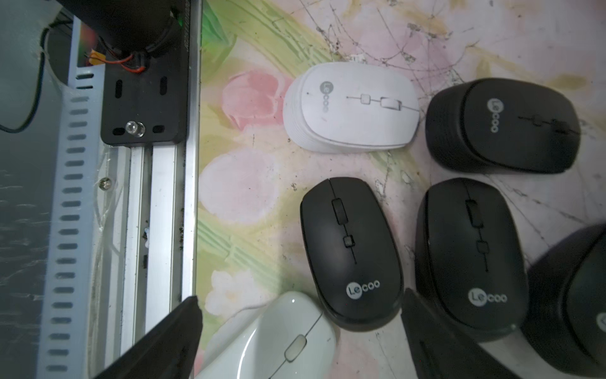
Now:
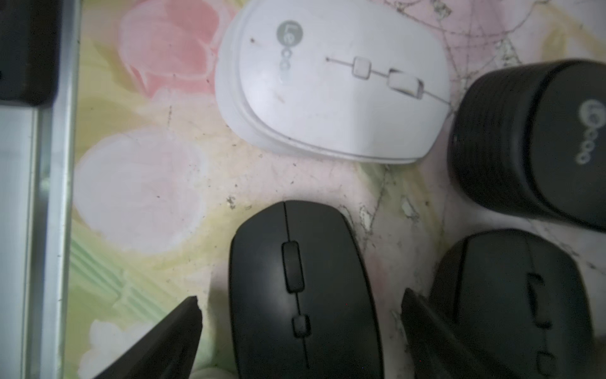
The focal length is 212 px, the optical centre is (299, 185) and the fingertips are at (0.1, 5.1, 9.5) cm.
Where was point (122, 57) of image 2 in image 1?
[224, 110]
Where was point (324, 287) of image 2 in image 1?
[359, 220]
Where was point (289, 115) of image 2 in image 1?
[329, 127]
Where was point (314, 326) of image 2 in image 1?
[356, 240]
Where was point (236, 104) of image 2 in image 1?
[300, 125]
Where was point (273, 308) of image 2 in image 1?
[330, 235]
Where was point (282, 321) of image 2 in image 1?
[337, 240]
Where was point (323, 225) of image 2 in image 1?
[354, 188]
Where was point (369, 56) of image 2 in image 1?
[368, 93]
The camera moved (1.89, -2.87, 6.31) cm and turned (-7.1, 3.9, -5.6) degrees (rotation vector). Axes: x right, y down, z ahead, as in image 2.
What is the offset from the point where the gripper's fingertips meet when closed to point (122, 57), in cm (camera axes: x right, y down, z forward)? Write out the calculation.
Same point in image 1: (224, 110)
Lens distortion: small
Corrected for the turn = (224, 110) rotated by (7.1, -3.9, 5.6) degrees = (212, 68)
Disparity in x = 212 - 122 = 90 px
Pixels from centre = 212 - 299 = -87 px
Depth = (focal length * move right - pixels from centre * move ahead) / disparity = (212 * 1.89 - (-87) * 6.31) / 90 = (400.68 - (-548.97)) / 90 = 949.65 / 90 = 10.6 cm
Right of the camera ~ -8.9 cm
Down from the camera ~ -6.0 cm
From the fingertips = (right, down, depth) - fingertips = (-8.9, -6.0, 10.6) - (0.1, 5.1, 9.5) = (-9.0, -11.1, 1.1) cm
Is that point where the fingertips would close? no
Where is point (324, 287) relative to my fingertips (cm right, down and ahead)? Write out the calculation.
Same point in image 1: (359, 220)
Lens distortion: small
Corrected for the turn = (359, 220) rotated by (7.1, -3.9, 5.6) degrees = (341, 198)
Disparity in y = 198 - 287 = -89 px
Pixels from centre = 198 - 185 = 13 px
Depth = (focal length * move down - pixels from centre * move ahead) / disparity = (212 * (-2.87) - 13 * 6.31) / (-89) = (-608.44 - 82.03) / (-89) = -690.47 / (-89) = 7.8 cm
Right of the camera ~ 0.9 cm
Down from the camera ~ 3.5 cm
From the fingertips = (right, down, depth) - fingertips = (0.9, 3.5, 7.8) - (0.1, 5.1, 9.5) = (0.8, -1.6, -1.7) cm
Is that point where the fingertips would close? no
